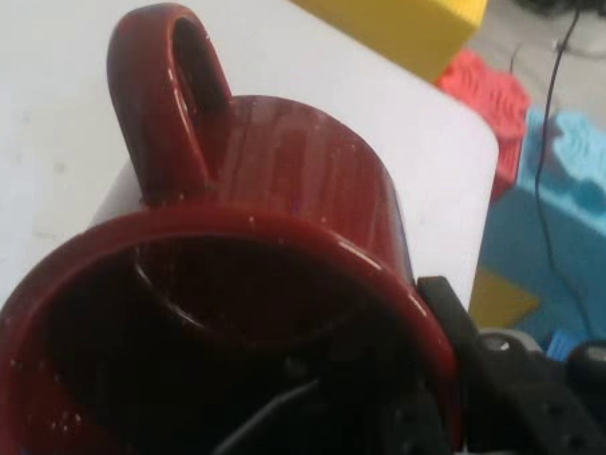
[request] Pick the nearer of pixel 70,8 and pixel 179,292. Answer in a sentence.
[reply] The nearer one is pixel 179,292.
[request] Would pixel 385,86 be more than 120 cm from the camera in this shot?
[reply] No.
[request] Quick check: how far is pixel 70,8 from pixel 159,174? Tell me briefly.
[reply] About 34.8 cm, straight-line.
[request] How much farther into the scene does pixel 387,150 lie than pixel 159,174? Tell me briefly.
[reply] Approximately 36.4 cm.
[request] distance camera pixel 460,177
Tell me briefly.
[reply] About 51.5 cm.
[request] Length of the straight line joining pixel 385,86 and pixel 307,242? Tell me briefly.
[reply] 41.5 cm
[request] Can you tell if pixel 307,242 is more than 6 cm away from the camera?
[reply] Yes.
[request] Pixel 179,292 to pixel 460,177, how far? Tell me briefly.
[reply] roughly 33.7 cm
